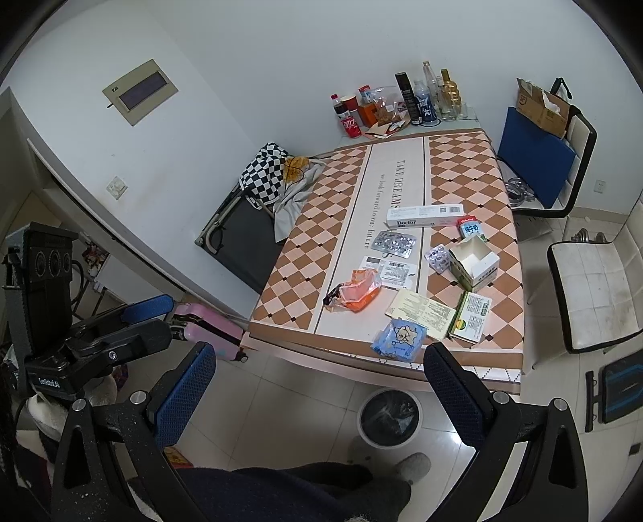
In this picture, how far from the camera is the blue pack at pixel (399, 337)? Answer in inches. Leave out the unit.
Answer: 18.2
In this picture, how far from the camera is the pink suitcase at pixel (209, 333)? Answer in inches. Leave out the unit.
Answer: 51.7
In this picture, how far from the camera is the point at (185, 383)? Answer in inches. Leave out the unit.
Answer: 3.4
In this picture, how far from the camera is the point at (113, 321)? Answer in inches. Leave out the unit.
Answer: 6.7
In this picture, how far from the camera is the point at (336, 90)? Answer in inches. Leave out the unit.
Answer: 39.9
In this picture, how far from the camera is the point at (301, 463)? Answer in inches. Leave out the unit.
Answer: 38.2
